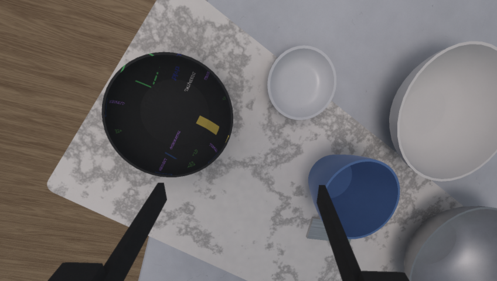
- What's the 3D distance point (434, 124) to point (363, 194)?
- 142 millimetres.
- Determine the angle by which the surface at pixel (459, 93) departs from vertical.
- 55°.
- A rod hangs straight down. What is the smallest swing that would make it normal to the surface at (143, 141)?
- 43°.
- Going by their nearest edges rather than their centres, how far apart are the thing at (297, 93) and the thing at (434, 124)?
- 68 millimetres.
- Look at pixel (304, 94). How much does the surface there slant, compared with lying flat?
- 0°.
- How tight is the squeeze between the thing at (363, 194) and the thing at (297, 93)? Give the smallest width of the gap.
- 54 millimetres.
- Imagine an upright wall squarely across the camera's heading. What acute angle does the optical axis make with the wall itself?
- 17°.
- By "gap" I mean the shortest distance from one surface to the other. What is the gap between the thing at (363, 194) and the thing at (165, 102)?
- 111 millimetres.
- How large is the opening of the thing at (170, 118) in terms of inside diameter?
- 115 millimetres.
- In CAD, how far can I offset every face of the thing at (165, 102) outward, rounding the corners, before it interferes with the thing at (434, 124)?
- 181 millimetres.
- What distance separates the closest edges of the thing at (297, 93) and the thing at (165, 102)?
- 48 millimetres.
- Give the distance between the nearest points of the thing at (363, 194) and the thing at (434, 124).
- 26 millimetres.
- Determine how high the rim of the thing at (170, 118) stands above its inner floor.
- 38 millimetres.
